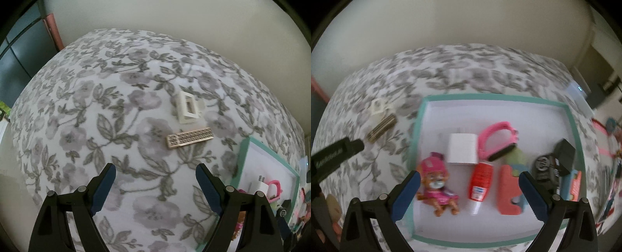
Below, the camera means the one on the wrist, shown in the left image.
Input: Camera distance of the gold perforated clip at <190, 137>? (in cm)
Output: Approx. 18.4cm
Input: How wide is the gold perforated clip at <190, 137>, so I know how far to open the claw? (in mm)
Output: Approx. 21mm
